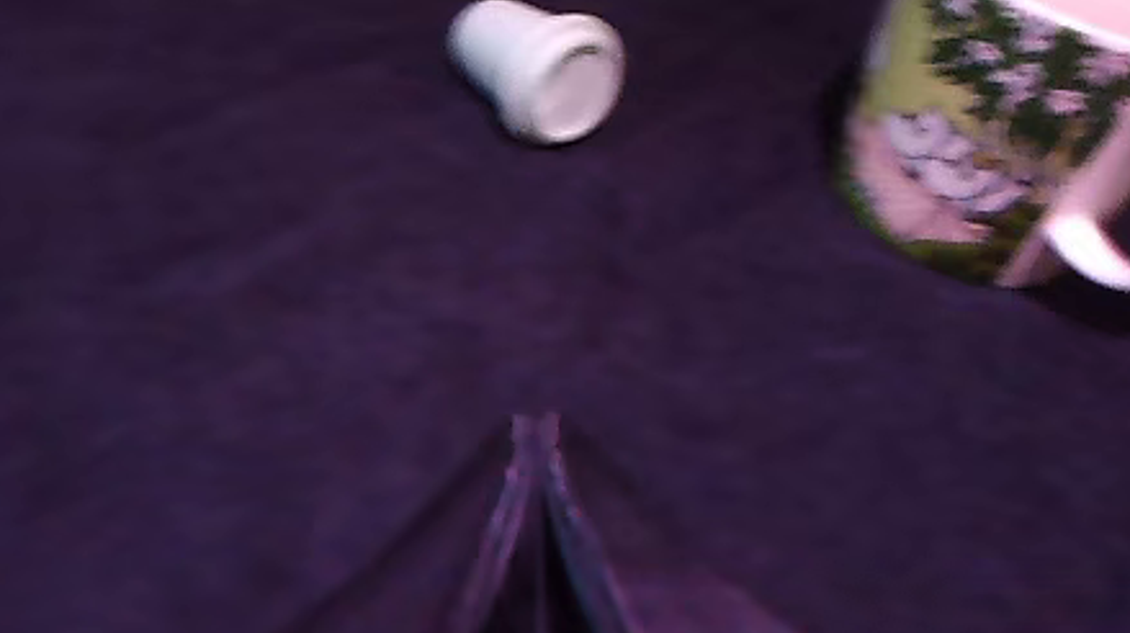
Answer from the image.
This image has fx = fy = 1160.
Can the hand, opened 3cm, get around the capsule?
1) No 2) Yes
Answer: 1
What distance separates the capsule at (539, 68) from the cup at (1036, 88)?
1) 11.7cm 2) 8.2cm
Answer: 1
I'd like the distance from the camera to the capsule.
1) 56.8cm 2) 15.8cm 3) 30.0cm 4) 8.3cm
Answer: 3
What is the depth value of the cup?
1) 26.7cm 2) 13.8cm 3) 51.8cm
Answer: 1
